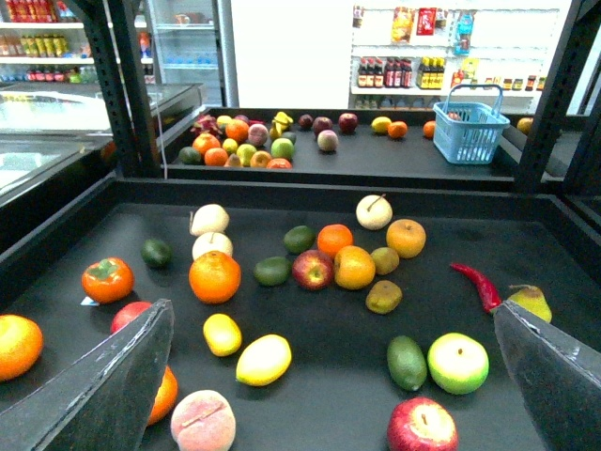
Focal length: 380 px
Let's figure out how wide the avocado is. 5.9 centimeters
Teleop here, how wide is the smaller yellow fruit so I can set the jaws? 5.8 centimeters
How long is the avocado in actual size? 8.6 centimeters
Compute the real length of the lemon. 9.3 centimeters
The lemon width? 6.5 centimeters
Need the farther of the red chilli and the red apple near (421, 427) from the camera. the red chilli
